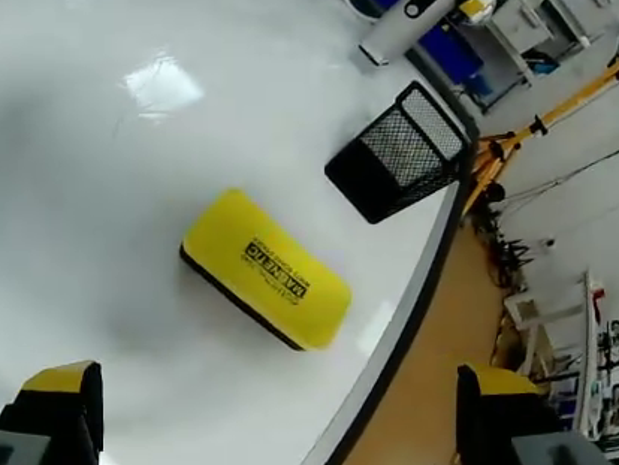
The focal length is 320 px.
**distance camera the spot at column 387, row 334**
about 25.4cm

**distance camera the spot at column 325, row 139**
about 29.6cm

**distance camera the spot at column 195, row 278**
about 18.3cm

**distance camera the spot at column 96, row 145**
about 17.3cm

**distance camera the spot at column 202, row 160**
about 21.6cm

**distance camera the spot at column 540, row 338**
about 238.1cm

